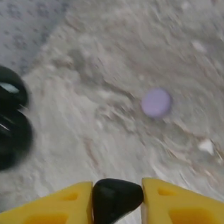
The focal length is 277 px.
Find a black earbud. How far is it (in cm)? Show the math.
Pixel: (115, 196)
Opposite edges: (94, 187), (125, 215)
Size in pixels = √((125 − 94)² + (215 − 187)²) = 42 px
Physical size ≈ 1.4 cm
Depth = focal length × physical size / size in pixels = 277 × 1.4 / 42 = 9.2 cm
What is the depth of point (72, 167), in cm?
49.8
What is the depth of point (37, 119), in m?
0.618
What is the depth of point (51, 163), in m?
0.530
